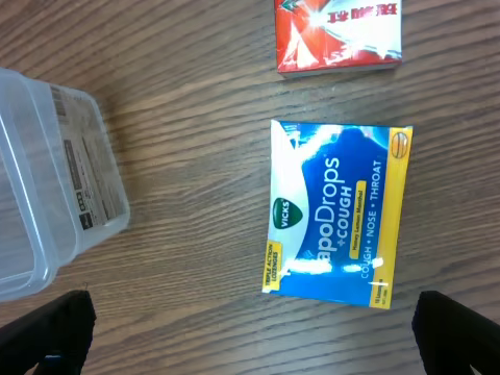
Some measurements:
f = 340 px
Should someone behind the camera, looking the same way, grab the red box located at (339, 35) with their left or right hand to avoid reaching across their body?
Right

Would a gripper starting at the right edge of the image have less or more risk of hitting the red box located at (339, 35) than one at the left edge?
More

